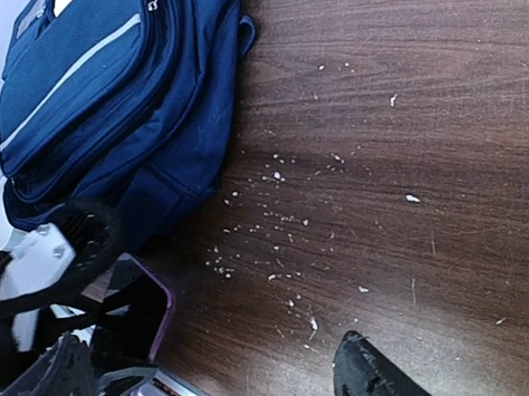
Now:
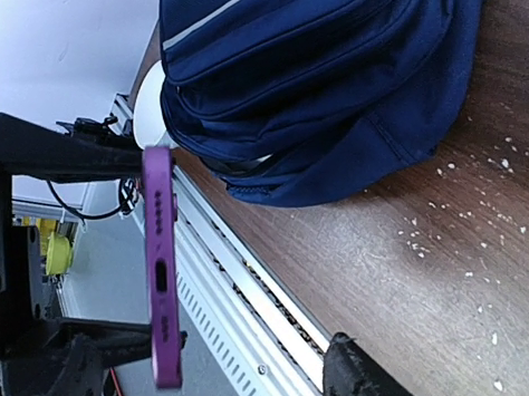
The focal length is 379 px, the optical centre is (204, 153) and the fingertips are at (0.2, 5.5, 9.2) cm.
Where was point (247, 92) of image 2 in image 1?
[57, 169]
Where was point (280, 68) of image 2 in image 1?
[77, 143]
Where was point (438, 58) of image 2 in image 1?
[200, 108]
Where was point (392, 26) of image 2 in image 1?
[150, 90]
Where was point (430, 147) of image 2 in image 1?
[209, 182]
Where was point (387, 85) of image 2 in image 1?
[157, 137]
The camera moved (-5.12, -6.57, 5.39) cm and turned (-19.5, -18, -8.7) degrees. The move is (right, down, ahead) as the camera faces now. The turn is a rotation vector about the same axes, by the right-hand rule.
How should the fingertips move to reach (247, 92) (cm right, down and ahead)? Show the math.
Match in image 1: (57, 169)
Lens distortion: small
With the camera's turn undone = (57, 169) rotated by (19.5, 18, 8.7) degrees = (189, 26)
Parallax in y = 26 - 92 = -66 px
Pixels from centre = 26 - 153 = -127 px
Depth = (focal length * move down - pixels from centre * move ahead) / parallax = (379 * (-6.57) - (-127) * 5.39) / (-66) = (-2490.03 - (-684.53)) / (-66) = -1805.5 / (-66) = 27.4 cm
Right of the camera = (x - centre x) * depth / focal length = (247 - 204) * 27.4 / 379 = 3.1 cm
Down from the camera = (y - centre y) * depth / focal length = (92 - 153) * 27.4 / 379 = -4.4 cm
From the fingertips = (right, down, depth) - fingertips = (3.1, -4.4, 27.4) - (0.2, 5.5, 9.2) = (2.9, -9.9, 18.2) cm
Between the fingers? no
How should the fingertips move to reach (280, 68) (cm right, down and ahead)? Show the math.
Match in image 1: (77, 143)
Lens distortion: too large to triangulate
Estimated depth ~ 25.1 cm
Right of the camera ~ 5.2 cm
Down from the camera ~ -5.8 cm
From the fingertips = (right, down, depth) - fingertips = (5.2, -5.8, 25.1) - (0.2, 5.5, 9.2) = (5.0, -11.3, 15.9) cm
Between the fingers? no
